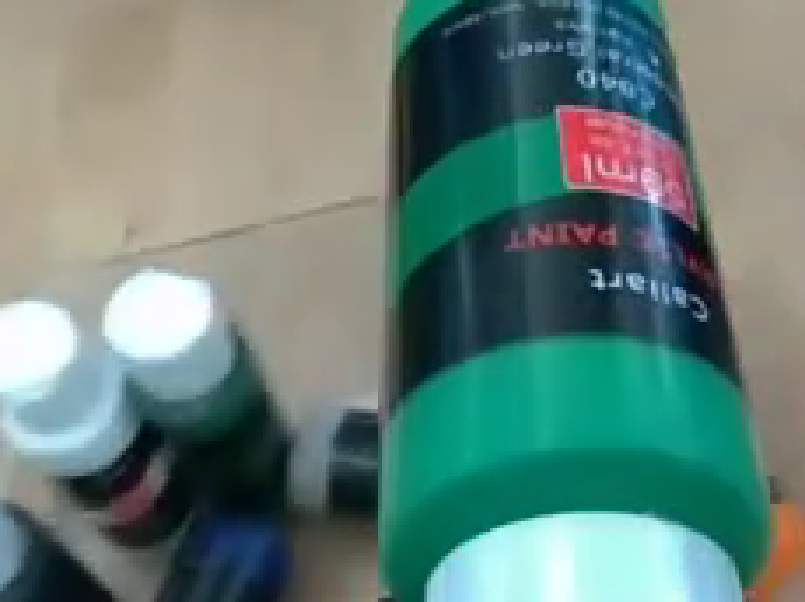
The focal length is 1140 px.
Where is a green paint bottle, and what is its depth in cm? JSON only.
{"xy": [575, 523], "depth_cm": 8.8}
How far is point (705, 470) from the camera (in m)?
0.09
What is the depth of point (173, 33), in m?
0.47
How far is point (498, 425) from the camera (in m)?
0.09
